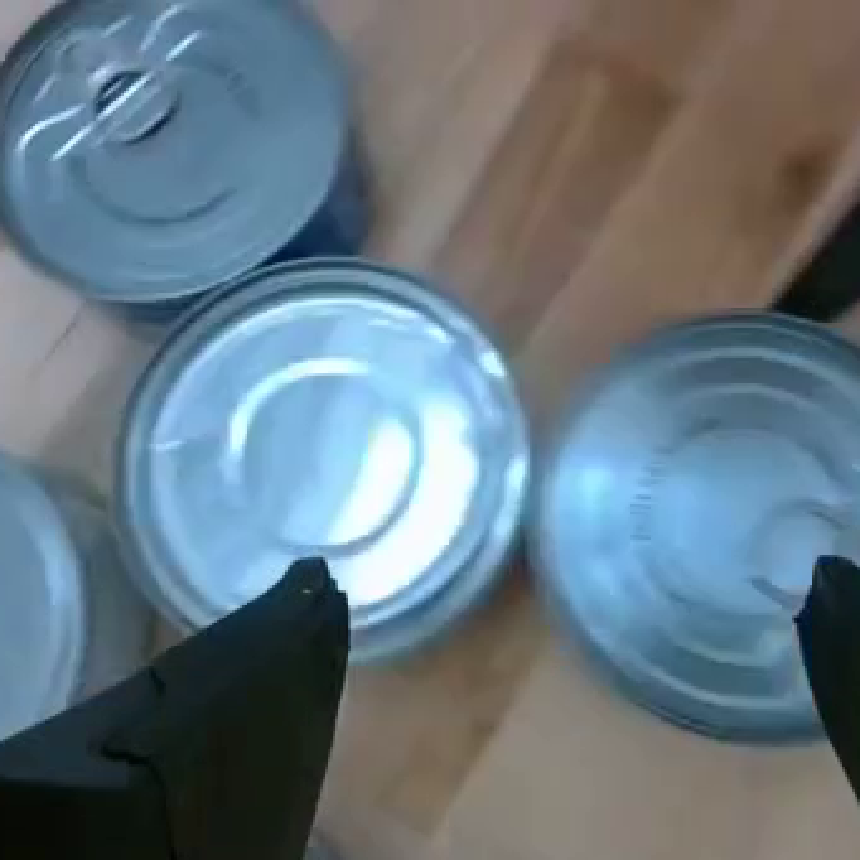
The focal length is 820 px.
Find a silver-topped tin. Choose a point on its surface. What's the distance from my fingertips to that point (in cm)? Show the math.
Where the fingertips would meet: at (572, 604), depth ≈ 11.0 cm
Silver-topped tin: at (324, 442), depth ≈ 17.1 cm
Forward = object depth - fingertip depth = 17.1 - 11.0 = 6.1 cm
Right of the fingertips ≈ -4.6 cm
Down from the fingertips ≈ -2.3 cm
Distance = √(forward² + right² + down²) = √(6.1² + (-4.6)² + (-2.3)²) = 8.0 cm
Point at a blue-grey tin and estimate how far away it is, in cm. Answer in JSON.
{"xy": [172, 175], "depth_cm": 18.7}
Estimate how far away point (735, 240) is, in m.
0.209
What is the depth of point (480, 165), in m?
0.217
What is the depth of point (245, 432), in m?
0.170
